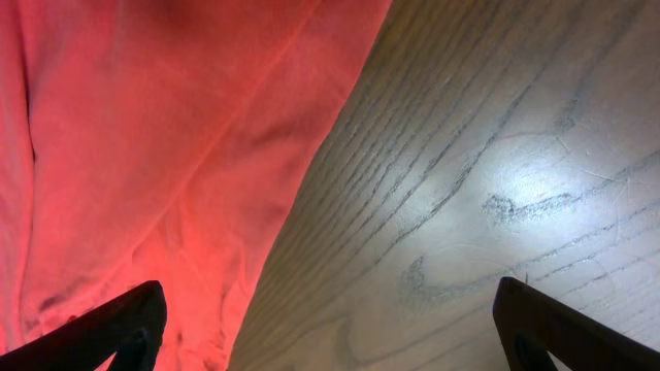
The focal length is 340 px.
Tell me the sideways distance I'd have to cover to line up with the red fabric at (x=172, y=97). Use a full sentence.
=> To line the gripper up with the red fabric at (x=172, y=97), it needs to move 8.3 centimetres left.
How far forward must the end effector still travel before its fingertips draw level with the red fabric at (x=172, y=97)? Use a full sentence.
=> The red fabric at (x=172, y=97) lies ahead of the gripper tips, along the gripper axis, by 10.8 centimetres.
